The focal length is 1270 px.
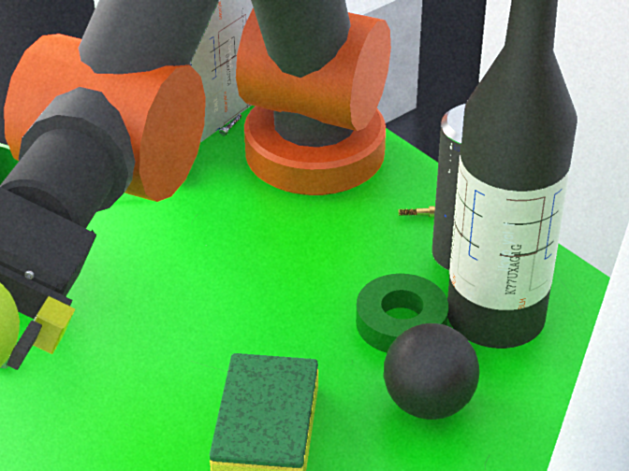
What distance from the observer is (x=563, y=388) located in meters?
0.913

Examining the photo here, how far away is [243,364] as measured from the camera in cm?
89.2

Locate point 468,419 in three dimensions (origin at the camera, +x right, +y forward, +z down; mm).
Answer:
(108, 891, 129)

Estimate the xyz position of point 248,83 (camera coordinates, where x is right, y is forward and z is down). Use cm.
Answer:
(-5.4, 104.4, -12.5)

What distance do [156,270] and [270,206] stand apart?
11.8cm

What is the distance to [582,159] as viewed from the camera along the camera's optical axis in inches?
58.53

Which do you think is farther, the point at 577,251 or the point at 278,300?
the point at 577,251

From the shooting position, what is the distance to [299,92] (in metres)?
1.028

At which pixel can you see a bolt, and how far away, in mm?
[417,211], 1055 mm

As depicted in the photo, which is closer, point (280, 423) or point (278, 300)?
point (280, 423)

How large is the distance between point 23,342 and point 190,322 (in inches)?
12.11

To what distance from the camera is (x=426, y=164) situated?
43.85 inches

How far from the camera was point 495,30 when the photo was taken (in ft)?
4.951

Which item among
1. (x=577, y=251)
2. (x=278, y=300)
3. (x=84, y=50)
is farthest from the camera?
(x=577, y=251)

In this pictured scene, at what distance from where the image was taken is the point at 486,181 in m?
0.851

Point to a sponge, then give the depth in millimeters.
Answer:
[265,414], 858 millimeters

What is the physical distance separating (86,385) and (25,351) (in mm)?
263

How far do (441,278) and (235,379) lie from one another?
0.207 metres

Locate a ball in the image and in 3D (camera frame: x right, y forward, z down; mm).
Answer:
(431, 371), at (78, 848, 91)

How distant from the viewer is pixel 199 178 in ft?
3.609
